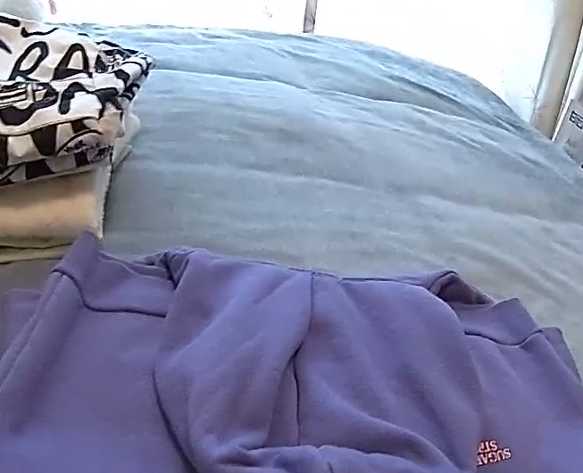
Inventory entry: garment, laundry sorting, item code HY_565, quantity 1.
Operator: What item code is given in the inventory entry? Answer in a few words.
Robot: HY_565
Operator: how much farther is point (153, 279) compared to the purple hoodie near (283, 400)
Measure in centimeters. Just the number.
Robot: 9
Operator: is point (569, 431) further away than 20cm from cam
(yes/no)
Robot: yes
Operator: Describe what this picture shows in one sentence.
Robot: A purple sweatshirt-like garment lies on a pale blue bedspread, next to a stack of clothes with a black-and-white patterned item on top.
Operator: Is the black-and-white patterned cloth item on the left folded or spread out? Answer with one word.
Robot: Folded
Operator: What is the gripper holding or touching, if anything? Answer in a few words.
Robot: Nothing visible
